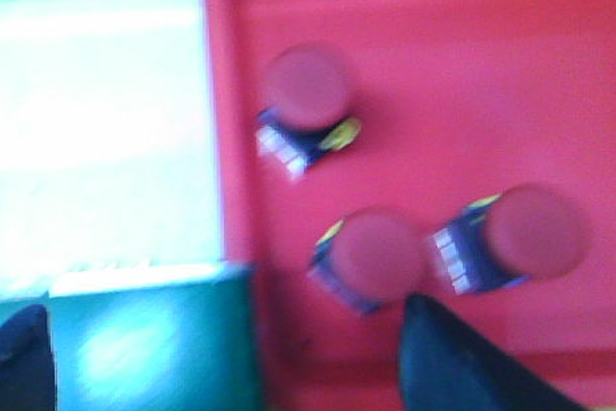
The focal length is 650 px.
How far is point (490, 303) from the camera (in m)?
0.319
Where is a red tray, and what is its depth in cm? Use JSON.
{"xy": [496, 36], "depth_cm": 35.1}
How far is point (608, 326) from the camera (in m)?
0.315
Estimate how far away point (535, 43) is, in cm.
35.0
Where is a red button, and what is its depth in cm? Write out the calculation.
Position in the image: (538, 234)
Edge pixels: (536, 184), (536, 276)
Span in the image = 276 - 184 = 92 px
Actual span ≈ 3.3 cm
Depth = focal length * actual span / span in the image = 650 * 3.3 / 92 = 23.3 cm
